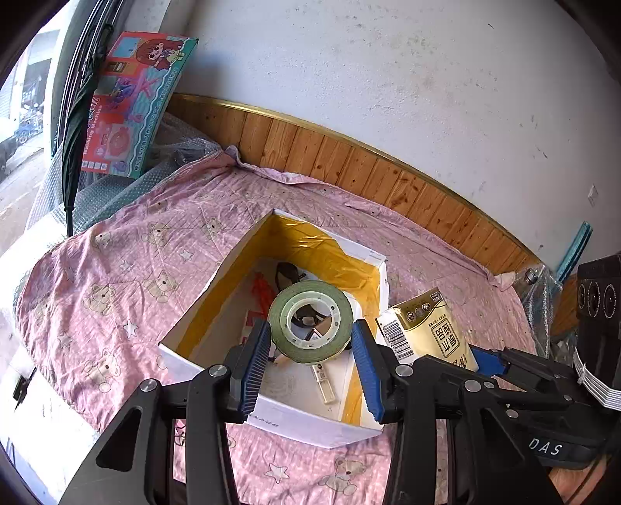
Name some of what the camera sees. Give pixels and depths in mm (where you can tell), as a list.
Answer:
- pink bear-print quilt (128, 272): 334 mm
- open white box (271, 413): 191 mm
- tissue pack (427, 330): 129 mm
- green tape roll (310, 322)
- wood-panelled wall (349, 163): 723 mm

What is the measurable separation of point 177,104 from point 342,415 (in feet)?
3.427

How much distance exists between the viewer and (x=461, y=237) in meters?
0.791

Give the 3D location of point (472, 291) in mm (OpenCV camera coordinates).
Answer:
(578, 100, 702)

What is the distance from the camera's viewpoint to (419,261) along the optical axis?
27.77 inches

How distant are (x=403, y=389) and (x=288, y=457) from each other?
25.5cm

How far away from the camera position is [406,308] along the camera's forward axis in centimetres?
13.6

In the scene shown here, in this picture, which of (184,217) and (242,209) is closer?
(184,217)

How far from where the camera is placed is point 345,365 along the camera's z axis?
35.8 cm

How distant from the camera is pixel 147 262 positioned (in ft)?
1.199

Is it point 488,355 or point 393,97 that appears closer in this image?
point 488,355

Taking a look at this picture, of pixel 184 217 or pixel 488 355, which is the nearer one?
pixel 488 355

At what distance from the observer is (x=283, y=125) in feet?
2.225

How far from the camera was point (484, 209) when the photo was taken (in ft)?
2.330

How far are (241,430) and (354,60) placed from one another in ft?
2.924

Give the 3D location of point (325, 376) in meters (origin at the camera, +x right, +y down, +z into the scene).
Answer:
(0.022, 0.169, 0.328)

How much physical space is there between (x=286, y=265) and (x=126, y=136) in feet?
1.981

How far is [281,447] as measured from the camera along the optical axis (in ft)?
0.756
